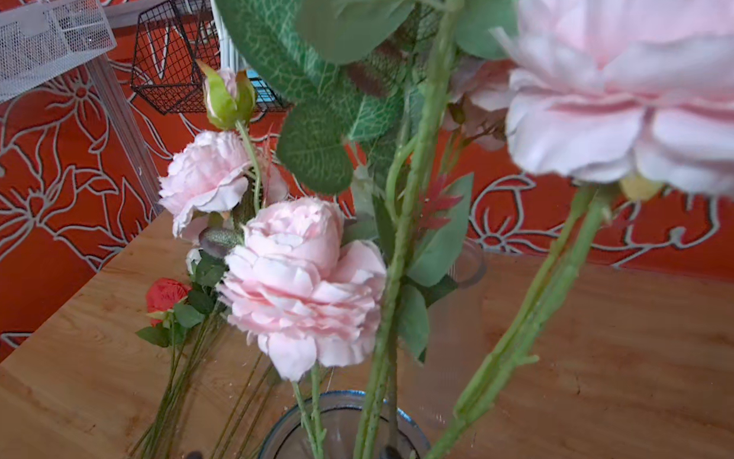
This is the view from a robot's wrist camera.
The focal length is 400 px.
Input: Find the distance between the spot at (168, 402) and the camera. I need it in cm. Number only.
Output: 48.5
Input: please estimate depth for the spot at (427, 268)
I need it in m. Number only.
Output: 0.191
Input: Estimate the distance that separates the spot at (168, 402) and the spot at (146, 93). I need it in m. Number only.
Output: 0.574
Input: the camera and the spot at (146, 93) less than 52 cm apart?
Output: No
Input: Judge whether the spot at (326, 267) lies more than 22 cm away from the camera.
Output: No
